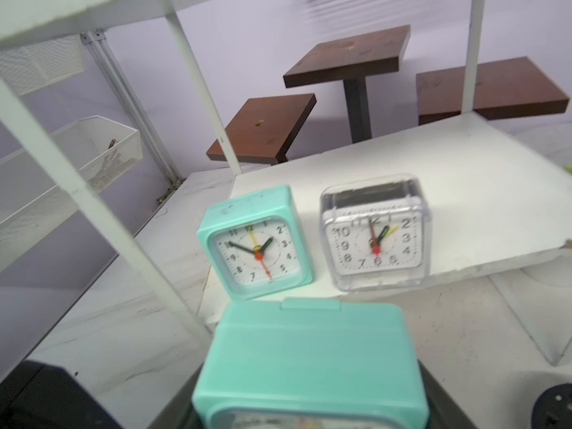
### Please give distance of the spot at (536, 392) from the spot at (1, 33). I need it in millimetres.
That's roughly 401 mm.

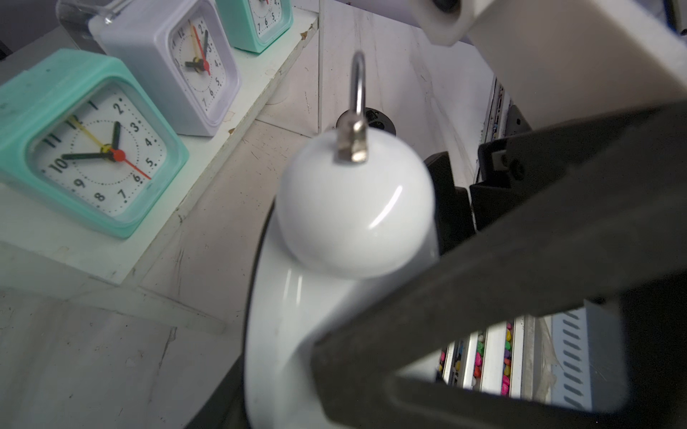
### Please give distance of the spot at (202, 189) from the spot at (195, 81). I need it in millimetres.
That's roughly 63 mm.

